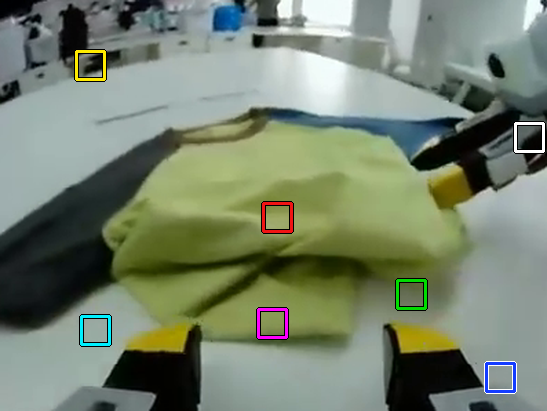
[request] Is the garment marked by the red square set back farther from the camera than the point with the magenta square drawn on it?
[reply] Yes
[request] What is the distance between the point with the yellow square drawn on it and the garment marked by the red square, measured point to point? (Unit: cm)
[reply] Around 462.4 centimetres
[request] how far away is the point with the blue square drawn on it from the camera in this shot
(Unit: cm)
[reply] Around 10.5 centimetres
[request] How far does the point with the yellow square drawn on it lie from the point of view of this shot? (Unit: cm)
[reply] Around 331.4 centimetres
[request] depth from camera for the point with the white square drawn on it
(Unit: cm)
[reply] Around 15.1 centimetres
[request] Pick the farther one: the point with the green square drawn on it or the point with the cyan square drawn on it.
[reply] The point with the green square drawn on it
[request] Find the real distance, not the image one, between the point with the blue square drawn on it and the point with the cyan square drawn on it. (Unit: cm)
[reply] Around 23.0 centimetres
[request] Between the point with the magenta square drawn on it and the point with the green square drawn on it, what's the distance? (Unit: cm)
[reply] Around 8.6 centimetres
